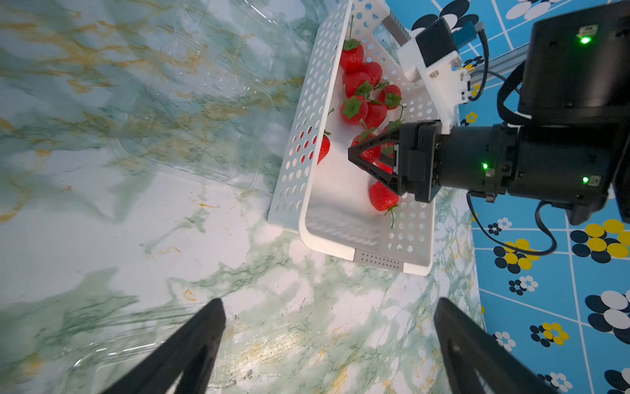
the red strawberry at (355, 105) horizontal side vs hand: right
approach-axis distance from the gripper tips to the red strawberry at (355, 105) (inches): 9.7
fingertip distance (the white perforated basket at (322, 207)) (inches): 7.6
